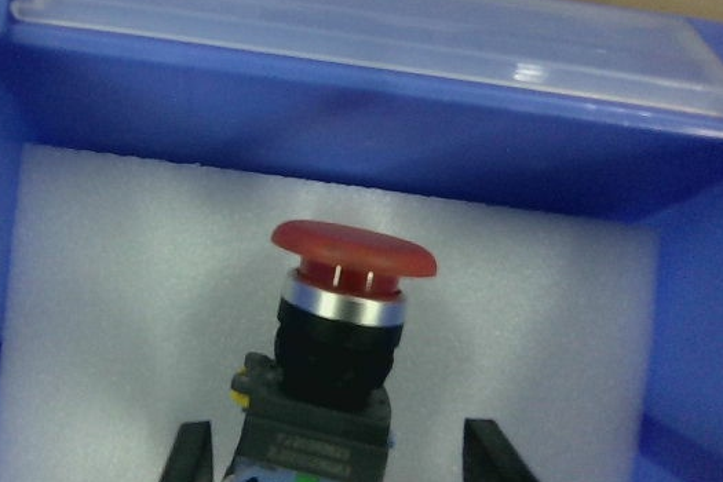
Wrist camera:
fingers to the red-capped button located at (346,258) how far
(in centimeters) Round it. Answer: 5
